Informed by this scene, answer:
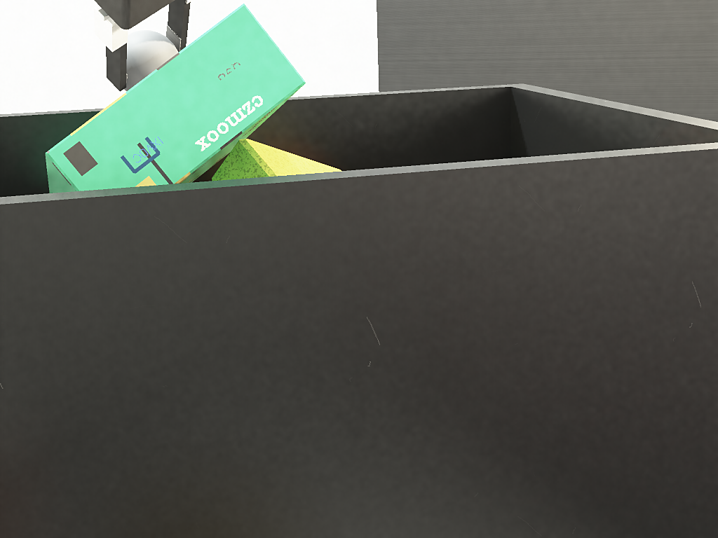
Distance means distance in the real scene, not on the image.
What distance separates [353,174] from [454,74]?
1565 millimetres

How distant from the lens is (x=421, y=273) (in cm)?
38.0

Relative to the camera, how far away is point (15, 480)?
35.9cm

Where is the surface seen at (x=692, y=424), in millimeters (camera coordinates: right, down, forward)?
(124, 58, 423)

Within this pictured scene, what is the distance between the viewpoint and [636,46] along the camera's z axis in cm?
181.1

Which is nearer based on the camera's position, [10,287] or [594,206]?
[10,287]

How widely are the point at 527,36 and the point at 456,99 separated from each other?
127.4 centimetres

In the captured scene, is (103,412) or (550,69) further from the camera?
(550,69)

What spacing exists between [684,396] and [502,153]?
255 millimetres

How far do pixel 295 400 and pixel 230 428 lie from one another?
2.3cm

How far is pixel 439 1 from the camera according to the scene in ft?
6.152

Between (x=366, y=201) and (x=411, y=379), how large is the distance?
64 millimetres

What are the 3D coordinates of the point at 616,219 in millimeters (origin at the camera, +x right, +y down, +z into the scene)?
(89, -17, 395)

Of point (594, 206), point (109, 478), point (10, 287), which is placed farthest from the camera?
point (594, 206)

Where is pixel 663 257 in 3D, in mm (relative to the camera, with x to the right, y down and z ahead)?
(108, -4, 403)

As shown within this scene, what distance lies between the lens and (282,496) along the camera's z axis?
385 mm

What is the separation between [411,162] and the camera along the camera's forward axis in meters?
0.632

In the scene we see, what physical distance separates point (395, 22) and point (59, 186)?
150.6 centimetres

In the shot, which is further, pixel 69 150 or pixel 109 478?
pixel 69 150

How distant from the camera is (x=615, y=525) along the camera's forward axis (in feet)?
1.393

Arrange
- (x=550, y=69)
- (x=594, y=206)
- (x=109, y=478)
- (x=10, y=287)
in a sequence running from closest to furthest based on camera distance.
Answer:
(x=10, y=287) < (x=109, y=478) < (x=594, y=206) < (x=550, y=69)

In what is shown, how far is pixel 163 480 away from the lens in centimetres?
37.3

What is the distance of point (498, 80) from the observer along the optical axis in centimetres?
188.2
